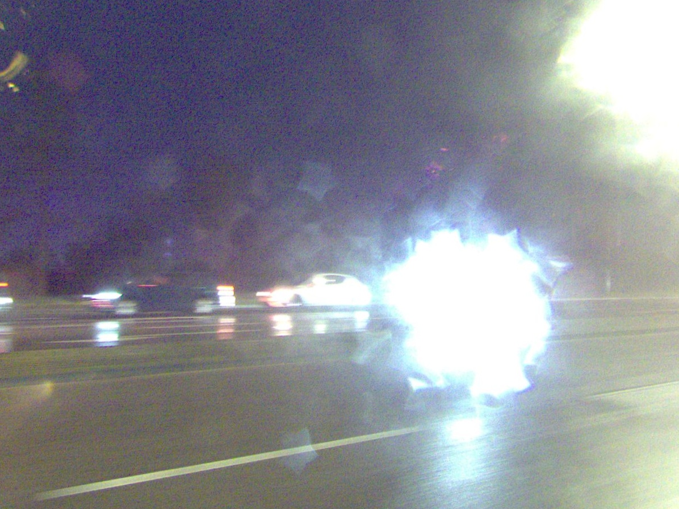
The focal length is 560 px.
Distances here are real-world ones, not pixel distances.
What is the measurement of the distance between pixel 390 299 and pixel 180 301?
1574cm

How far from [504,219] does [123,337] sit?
62.9m

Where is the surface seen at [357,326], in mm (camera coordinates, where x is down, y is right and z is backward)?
(1419, 338, -11578)

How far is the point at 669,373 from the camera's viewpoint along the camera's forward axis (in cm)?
849

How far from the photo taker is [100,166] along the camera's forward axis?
2982 cm

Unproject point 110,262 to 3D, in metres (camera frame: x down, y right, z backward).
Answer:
(0.43, -12.74, -29.78)

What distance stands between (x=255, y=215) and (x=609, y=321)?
22391 mm

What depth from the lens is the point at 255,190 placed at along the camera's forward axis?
109 ft

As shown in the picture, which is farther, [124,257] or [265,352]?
[124,257]

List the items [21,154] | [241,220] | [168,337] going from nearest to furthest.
[168,337], [21,154], [241,220]

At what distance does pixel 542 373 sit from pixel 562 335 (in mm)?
5131

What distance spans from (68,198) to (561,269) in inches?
1659

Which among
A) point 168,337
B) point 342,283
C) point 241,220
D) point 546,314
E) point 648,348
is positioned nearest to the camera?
point 168,337

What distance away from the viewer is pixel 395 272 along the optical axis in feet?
148

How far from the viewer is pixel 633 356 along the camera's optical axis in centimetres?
1030

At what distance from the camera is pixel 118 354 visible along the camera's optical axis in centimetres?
764

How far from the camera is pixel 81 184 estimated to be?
29.1 metres

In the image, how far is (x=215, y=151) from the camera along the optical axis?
107 ft

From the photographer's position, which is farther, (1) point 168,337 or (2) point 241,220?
(2) point 241,220

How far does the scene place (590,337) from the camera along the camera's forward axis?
1281 cm

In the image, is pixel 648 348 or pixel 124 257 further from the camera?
pixel 124 257

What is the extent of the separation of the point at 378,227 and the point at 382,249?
3.06 m

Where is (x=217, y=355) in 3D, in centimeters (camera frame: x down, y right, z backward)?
(142, -180, -802)
